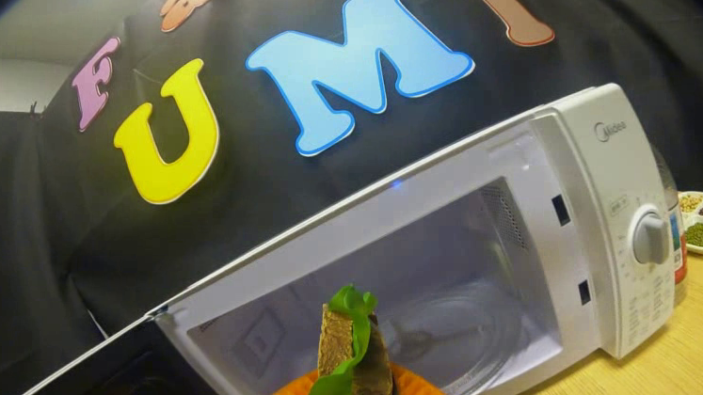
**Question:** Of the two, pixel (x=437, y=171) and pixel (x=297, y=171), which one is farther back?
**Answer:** Pixel (x=297, y=171).

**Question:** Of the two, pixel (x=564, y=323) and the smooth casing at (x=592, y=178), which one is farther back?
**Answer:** Pixel (x=564, y=323).

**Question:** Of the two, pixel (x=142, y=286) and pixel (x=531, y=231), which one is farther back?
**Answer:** Pixel (x=142, y=286).

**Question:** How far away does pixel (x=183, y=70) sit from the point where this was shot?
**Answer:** About 0.574 meters.

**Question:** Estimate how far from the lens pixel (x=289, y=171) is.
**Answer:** About 0.535 meters.

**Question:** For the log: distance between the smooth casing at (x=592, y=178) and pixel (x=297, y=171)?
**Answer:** About 0.456 meters.

